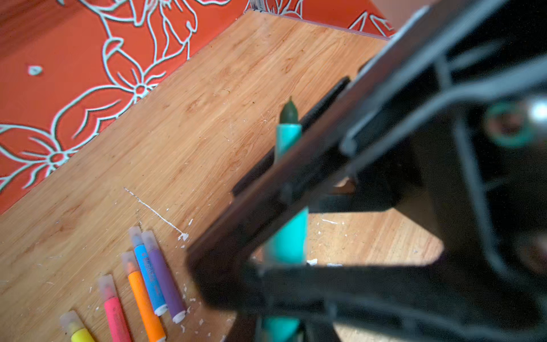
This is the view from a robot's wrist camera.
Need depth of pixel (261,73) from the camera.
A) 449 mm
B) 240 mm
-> A) 449 mm
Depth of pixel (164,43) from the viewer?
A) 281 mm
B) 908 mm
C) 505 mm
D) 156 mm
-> C) 505 mm
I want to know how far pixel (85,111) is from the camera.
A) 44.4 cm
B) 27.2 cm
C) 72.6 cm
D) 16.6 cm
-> A) 44.4 cm
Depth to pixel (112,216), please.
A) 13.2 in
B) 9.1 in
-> A) 13.2 in
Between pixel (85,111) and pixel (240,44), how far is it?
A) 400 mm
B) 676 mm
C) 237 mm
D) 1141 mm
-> A) 400 mm
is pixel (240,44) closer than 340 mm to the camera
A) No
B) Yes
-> A) No
